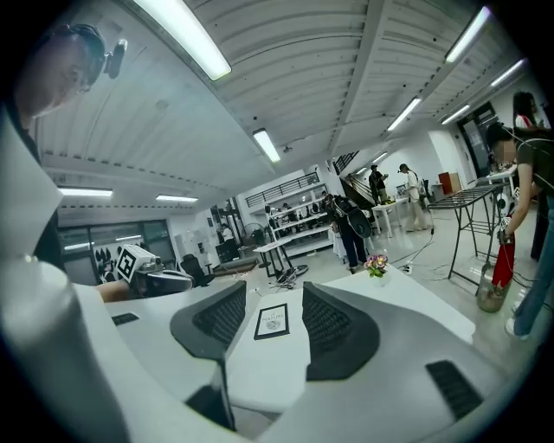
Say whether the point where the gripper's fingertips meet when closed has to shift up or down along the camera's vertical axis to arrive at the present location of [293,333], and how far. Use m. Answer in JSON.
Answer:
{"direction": "down", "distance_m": 0.405}

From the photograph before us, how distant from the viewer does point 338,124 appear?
2.477 metres

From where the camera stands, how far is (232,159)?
2.855 metres

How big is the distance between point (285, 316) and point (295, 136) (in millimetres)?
3286

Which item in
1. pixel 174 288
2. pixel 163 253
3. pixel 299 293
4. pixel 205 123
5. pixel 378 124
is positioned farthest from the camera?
pixel 163 253

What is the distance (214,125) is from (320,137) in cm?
262.5

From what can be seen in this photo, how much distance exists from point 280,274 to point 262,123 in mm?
3096

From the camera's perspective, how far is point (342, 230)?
2.037 metres

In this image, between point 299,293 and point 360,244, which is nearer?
point 299,293

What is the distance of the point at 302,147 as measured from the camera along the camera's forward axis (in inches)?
132.60

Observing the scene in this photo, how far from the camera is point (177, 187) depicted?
2699mm

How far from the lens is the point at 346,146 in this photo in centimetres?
376.9

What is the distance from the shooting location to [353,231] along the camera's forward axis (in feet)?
6.433

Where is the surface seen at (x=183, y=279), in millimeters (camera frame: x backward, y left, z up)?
(-234, 204, -131)

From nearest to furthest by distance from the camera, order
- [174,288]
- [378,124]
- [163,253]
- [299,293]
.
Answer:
1. [174,288]
2. [299,293]
3. [378,124]
4. [163,253]

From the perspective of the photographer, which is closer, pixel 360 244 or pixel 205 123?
pixel 205 123

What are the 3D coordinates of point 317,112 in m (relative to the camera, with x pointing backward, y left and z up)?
(-2.053, -0.760, 2.084)

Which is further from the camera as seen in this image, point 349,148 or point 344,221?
point 349,148

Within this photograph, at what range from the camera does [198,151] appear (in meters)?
2.119

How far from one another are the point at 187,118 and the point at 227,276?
431.3 cm

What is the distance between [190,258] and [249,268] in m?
1.864

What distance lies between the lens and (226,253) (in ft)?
15.942

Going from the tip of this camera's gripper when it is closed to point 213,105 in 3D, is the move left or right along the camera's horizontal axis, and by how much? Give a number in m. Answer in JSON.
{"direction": "left", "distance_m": 0.749}

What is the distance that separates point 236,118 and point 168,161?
5.120 feet

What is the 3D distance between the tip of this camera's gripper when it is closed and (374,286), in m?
0.678

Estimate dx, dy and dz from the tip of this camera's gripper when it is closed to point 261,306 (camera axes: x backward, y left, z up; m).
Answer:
(-0.573, 0.086, -0.455)

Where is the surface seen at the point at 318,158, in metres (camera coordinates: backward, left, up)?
(-4.025, -1.339, 2.033)
